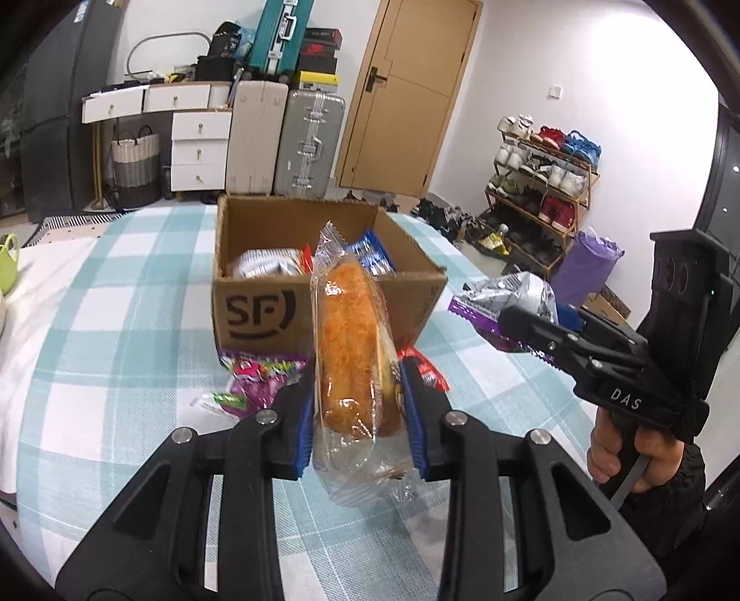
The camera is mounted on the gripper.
1. Estimate the distance between the camera and the spot at pixel (564, 436). Answer in meters. Roughly is fine.
0.3
2. Would you say the spot at pixel (379, 222) lies more than 0.2 m from where the camera is?
Yes
3. Depth of the spot at pixel (316, 70) from the viewer (meters)? Roughly is fine.
1.9
4. Which is at less depth: the spot at pixel (469, 196) or the spot at pixel (483, 222)?
spot at pixel (483, 222)
5. i need the depth for the spot at pixel (164, 431)
Answer in meters. Roughly is fine.
0.2
6. Quick one: depth of the spot at pixel (411, 57) (meters)? Roughly is fine.
2.4
7. Straight-line distance, the spot at pixel (164, 431) to the spot at pixel (379, 222) (meters)? Roughly is fine.
0.4
